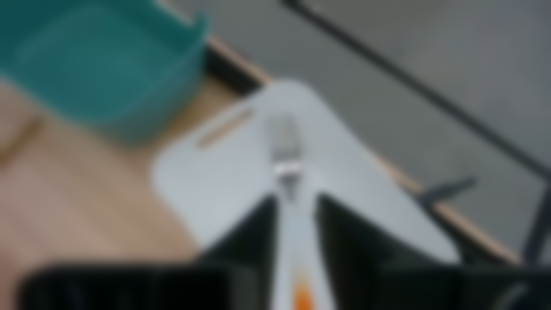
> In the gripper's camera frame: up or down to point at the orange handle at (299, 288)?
Shift down, then it points at the orange handle at (299, 288).
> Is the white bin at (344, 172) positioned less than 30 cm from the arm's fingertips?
yes
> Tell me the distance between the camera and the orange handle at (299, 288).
Looks like 23.6 cm.
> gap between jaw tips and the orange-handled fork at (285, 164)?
My estimate: 15.7 cm.
